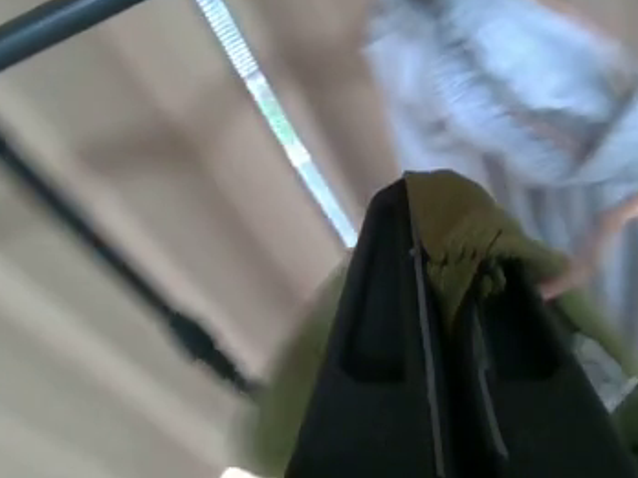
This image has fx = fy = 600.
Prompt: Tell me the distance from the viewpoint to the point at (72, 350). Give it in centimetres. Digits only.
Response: 95.9

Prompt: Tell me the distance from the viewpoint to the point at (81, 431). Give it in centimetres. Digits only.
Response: 111.1

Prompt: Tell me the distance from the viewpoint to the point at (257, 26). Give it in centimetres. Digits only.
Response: 62.5

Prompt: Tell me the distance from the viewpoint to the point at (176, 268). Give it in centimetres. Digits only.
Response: 84.9

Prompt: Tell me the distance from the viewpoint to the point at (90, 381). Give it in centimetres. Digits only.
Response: 101.9

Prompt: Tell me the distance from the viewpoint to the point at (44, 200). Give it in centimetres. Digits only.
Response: 41.1

